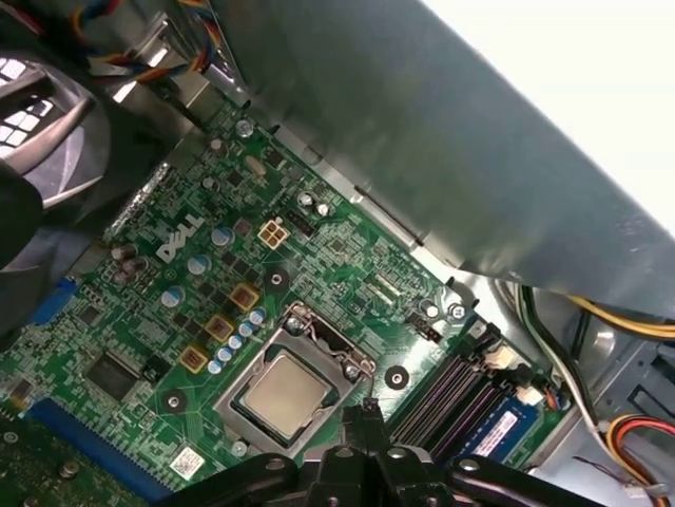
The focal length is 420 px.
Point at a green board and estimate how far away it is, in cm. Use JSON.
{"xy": [348, 271], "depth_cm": 19.9}
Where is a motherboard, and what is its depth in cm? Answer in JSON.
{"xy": [245, 305], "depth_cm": 18.9}
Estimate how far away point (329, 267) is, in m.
0.198
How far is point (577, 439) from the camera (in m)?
0.217
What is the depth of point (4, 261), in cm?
10.7
